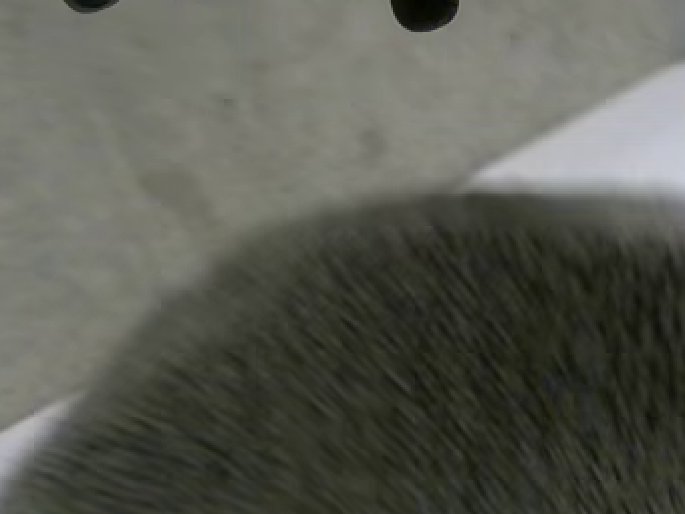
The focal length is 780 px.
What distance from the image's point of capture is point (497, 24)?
2.451 feet

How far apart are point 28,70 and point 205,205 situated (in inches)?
6.22

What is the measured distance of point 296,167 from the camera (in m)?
0.657

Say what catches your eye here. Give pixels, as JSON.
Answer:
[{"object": "towel", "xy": [533, 455]}]

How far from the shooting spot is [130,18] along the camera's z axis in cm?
58.1

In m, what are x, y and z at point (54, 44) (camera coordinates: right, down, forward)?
(-0.202, -0.150, 0.558)

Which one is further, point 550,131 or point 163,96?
point 550,131

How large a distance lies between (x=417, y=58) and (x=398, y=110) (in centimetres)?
5.3

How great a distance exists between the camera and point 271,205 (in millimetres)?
649

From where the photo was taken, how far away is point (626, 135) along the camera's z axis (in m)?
0.687

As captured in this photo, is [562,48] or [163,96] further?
[562,48]

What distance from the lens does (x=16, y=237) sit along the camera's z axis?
56.0cm

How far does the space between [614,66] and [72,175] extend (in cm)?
57.7

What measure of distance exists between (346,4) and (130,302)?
306 mm

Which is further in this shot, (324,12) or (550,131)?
(550,131)

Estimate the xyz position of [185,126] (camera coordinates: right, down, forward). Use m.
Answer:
(-0.120, -0.102, 0.609)

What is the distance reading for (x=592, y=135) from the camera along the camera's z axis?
724 millimetres

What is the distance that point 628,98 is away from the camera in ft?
2.631
